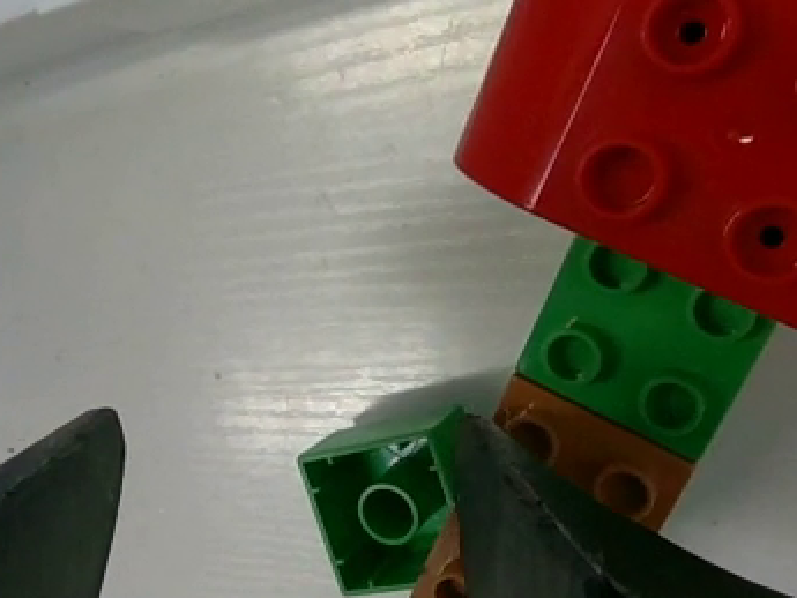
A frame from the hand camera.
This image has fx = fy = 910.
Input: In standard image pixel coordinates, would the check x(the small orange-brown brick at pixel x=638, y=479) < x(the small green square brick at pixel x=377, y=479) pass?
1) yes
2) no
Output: 2
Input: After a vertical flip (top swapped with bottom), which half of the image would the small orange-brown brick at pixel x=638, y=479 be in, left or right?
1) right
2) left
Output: 1
